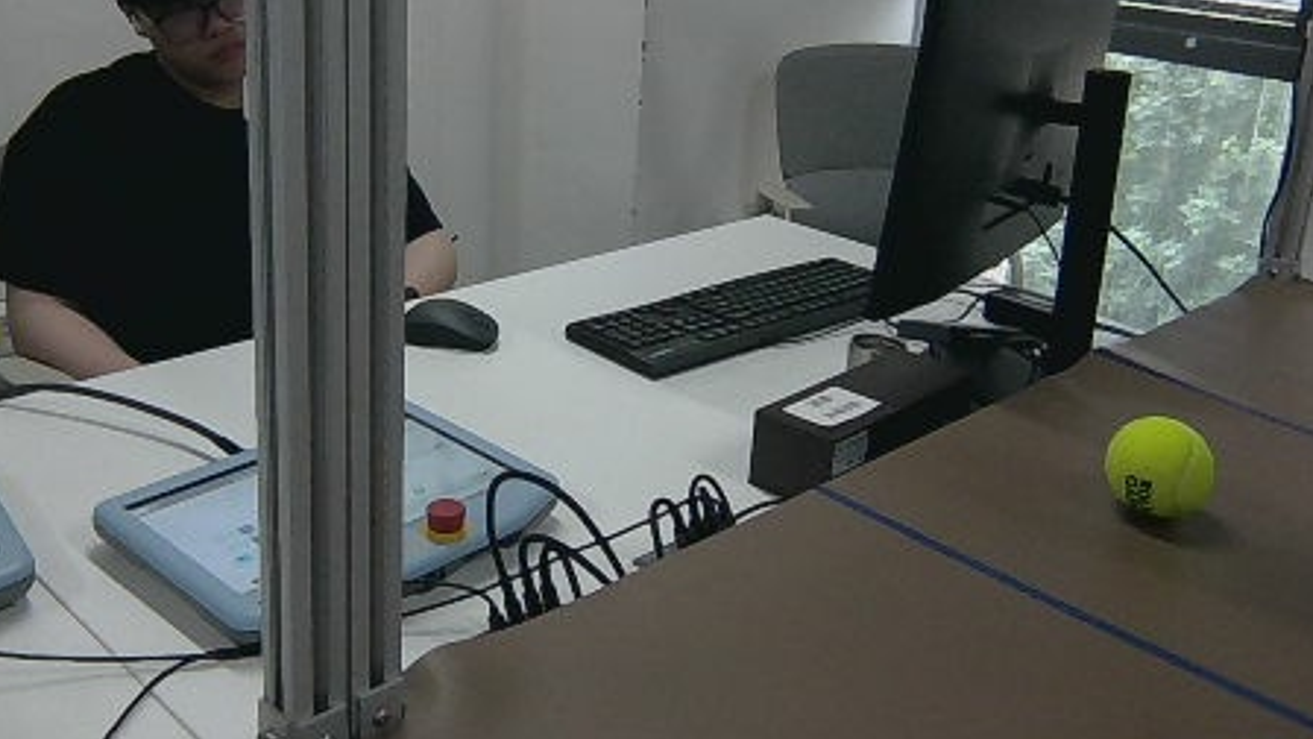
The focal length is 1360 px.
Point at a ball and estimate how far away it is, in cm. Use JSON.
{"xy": [1159, 464], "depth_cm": 90.8}
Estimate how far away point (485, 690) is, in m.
0.707
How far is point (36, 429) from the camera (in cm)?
119.0
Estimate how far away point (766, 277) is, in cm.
163.3
